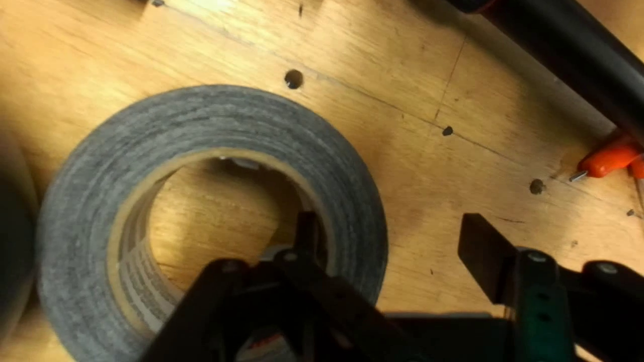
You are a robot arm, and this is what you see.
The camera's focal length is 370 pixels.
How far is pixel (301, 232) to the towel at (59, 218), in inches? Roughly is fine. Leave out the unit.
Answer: Not in frame.
I'd like the distance from the camera to pixel (477, 216). Answer in inches. Roughly is fine. Leave out the unit.
Answer: 6
